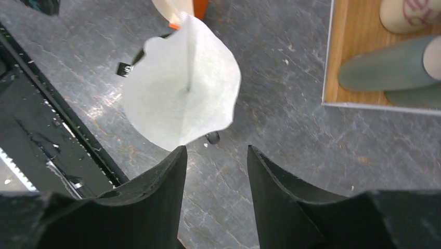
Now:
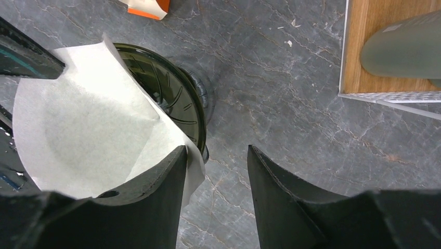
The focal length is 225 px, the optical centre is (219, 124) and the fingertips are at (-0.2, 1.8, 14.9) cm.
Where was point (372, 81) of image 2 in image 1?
[346, 95]
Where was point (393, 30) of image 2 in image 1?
[360, 57]
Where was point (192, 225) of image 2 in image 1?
[195, 206]
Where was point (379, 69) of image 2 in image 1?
[350, 84]
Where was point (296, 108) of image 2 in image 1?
[289, 112]
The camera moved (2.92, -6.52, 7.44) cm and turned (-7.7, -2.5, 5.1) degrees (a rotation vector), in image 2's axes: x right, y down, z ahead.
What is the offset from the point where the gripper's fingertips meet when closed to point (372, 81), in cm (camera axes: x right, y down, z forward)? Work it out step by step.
Match in image 1: (346, 95)
Lens distortion: small
With the camera's turn undone = (346, 95) rotated by (7.7, 2.5, -5.1) degrees = (359, 50)
Shift in y = 50 - 81 = -31 px
Pixels from centre = 50 - 124 = -74 px
Depth = (focal length × move down - pixels from centre × move ahead) / shift = (225 × (-6.52) - (-74) × 7.44) / (-31) = (-1467 - (-550.56)) / (-31) = -916.44 / (-31) = 29.6 cm
Right of the camera ≈ 20.3 cm
Down from the camera ≈ -5.9 cm
From the fingertips = (right, down, depth) - fingertips = (20.3, -5.9, 29.6) - (-0.2, 1.8, 14.9) = (20.5, -7.7, 14.7) cm
Between the fingers? no
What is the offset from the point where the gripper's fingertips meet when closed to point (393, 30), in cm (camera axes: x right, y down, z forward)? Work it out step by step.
Match in image 1: (360, 57)
Lens distortion: small
With the camera's turn undone = (360, 57) rotated by (7.7, 2.5, -5.1) degrees = (374, 6)
Shift in y = 6 - 30 = -24 px
Pixels from centre = 6 - 124 = -118 px
Depth = (focal length × move down - pixels from centre × move ahead) / shift = (225 × (-6.52) - (-118) × 7.44) / (-24) = (-1467 - (-877.92)) / (-24) = -589.08 / (-24) = 24.5 cm
Right of the camera ≈ 19.2 cm
Down from the camera ≈ -10.5 cm
From the fingertips = (right, down, depth) - fingertips = (19.2, -10.5, 24.5) - (-0.2, 1.8, 14.9) = (19.4, -12.3, 9.6) cm
Between the fingers? no
